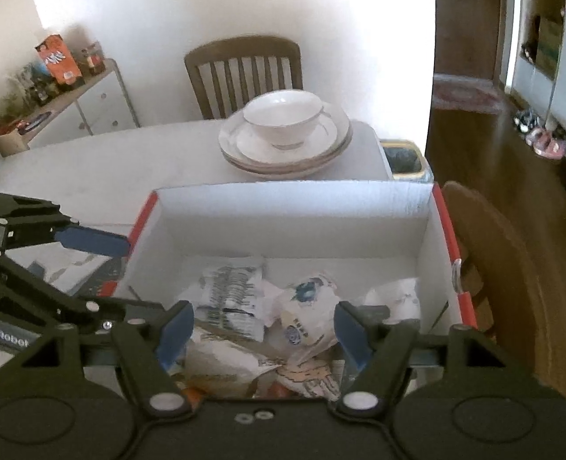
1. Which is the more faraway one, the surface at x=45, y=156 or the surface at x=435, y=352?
The surface at x=45, y=156
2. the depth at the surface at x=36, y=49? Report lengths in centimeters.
90.7 cm
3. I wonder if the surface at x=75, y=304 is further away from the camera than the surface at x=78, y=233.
No
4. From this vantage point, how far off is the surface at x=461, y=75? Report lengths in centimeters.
235.3 cm
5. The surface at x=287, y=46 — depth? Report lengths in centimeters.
96.6 cm
